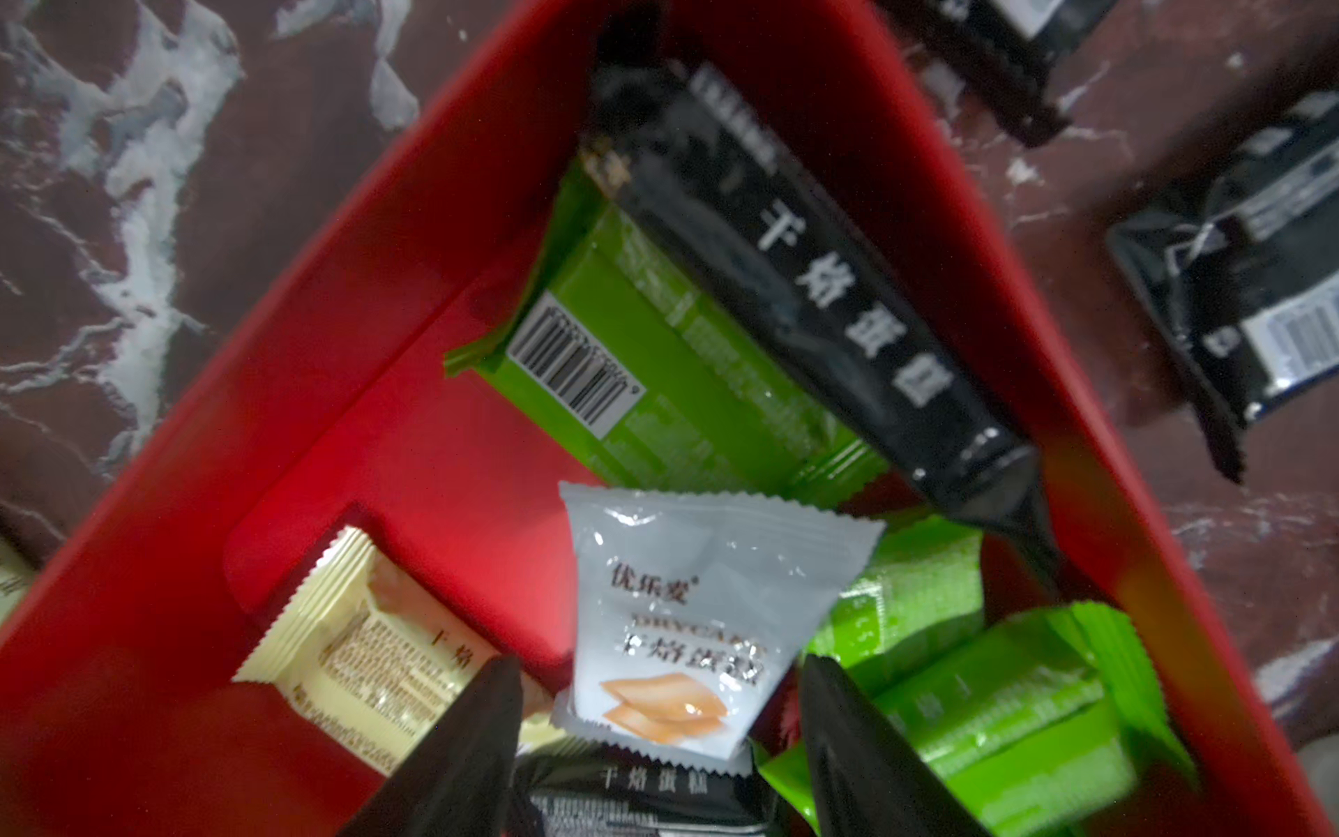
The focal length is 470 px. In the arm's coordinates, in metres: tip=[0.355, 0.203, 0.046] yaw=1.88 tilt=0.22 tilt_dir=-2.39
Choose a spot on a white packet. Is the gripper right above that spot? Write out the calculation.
White packet: at (696, 609)
Spot straight below the gripper: (663, 656)
Gap right in the image ≈ 0.007 m
Gap up in the image ≈ 0.011 m
Image right, in the arm's axes = (cos(yaw), sin(yaw)) = (cos(1.88), sin(1.88)) = (-0.304, 0.953)
Image up, in the arm's axes = (-sin(yaw), cos(yaw)) = (-0.953, -0.304)
Move = gap right × image right + gap up × image up = 0.007 × (-0.304, 0.953) + 0.011 × (-0.953, -0.304) = (-0.013, 0.003) m
Goal = tip + move = (0.355, 0.203) + (-0.013, 0.003) = (0.342, 0.206) m
Distance to move = √((-0.013)² + 0.003²) = 0.013 m
Lined up (within 0.02 m)? 0.013 < 0.02, so yes
